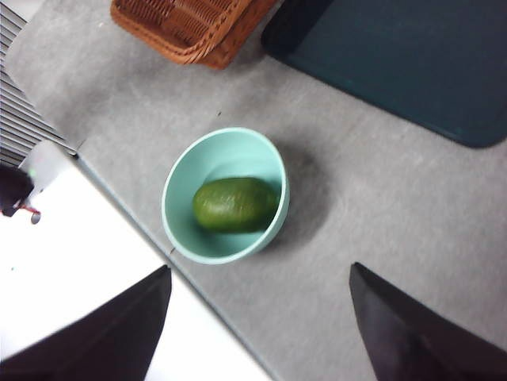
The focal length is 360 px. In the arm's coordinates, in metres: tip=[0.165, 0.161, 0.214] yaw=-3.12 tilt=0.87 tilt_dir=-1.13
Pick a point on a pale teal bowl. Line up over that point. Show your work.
Pale teal bowl: pixel (230, 152)
Going straight down, the gripper lands at: (362, 313)
Offset right in the picture ≈ -0.106 m
Offset up in the picture ≈ 0.148 m
Picture right, in the arm's axes = (cos(yaw), sin(yaw)) = (cos(-3.12), sin(-3.12)) = (-1.000, -0.022)
Picture up, in the arm's axes = (-sin(yaw), cos(yaw)) = (0.022, -1.000)
Move = offset right × picture right + offset up × picture up = -0.106 × (-1.000, -0.022) + 0.148 × (0.022, -1.000) = (0.109, -0.146) m
Target = tip + move = (0.165, 0.161) + (0.109, -0.146) = (0.274, 0.015) m
Distance to move = √(0.109² + (-0.146)²) = 0.182 m
Lined up before moving (within 0.02 m)? 0.182 ≥ 0.02, so no
